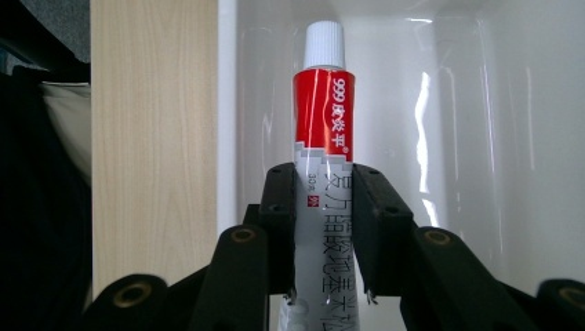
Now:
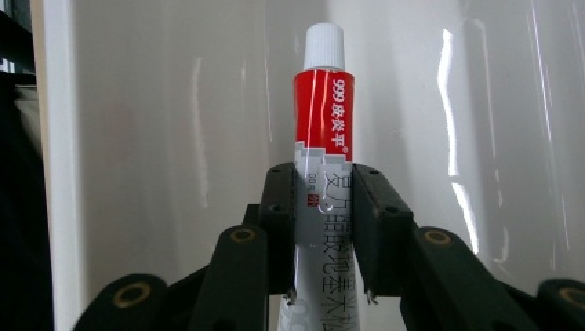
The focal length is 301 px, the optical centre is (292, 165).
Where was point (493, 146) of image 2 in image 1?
[455, 172]
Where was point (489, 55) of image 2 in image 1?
[456, 102]
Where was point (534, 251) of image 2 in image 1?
[481, 255]
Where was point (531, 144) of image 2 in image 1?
[483, 172]
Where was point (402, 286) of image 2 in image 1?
on the gripper
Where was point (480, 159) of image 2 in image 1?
[445, 181]
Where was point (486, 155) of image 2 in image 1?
[449, 178]
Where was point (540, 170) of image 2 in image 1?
[488, 192]
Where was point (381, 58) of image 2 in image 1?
[374, 96]
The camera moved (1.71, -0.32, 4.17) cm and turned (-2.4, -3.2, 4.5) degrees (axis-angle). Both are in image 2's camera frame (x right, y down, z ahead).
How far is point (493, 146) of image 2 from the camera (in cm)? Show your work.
In image 1: (455, 172)
Lens distortion: small
Without the rotation = (455, 172) rotated by (2.4, 3.2, -4.5) degrees = (477, 146)
Shift in x = 477 - 493 = -16 px
Pixels from centre = 477 - 292 = 185 px
Depth = (focal length · move right - pixels from centre · move ahead) / shift = (301 · 1.71 - 185 · 4.17) / (-16) = (514.71 - 771.45) / (-16) = -256.74 / (-16) = 16.0 cm
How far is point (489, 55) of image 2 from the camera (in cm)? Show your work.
In image 1: (456, 102)
Lens distortion: small
Without the rotation = (456, 102) rotated by (2.4, 3.2, -4.5) degrees = (474, 72)
Shift in y = 72 - 55 = 17 px
Pixels from centre = 72 - 165 = -93 px
Depth = (focal length · move down - pixels from centre · move ahead) / shift = (301 · (-0.32) - (-93) · 4.17) / 17 = (-96.32 - (-387.81)) / 17 = 291.49 / 17 = 17.1 cm
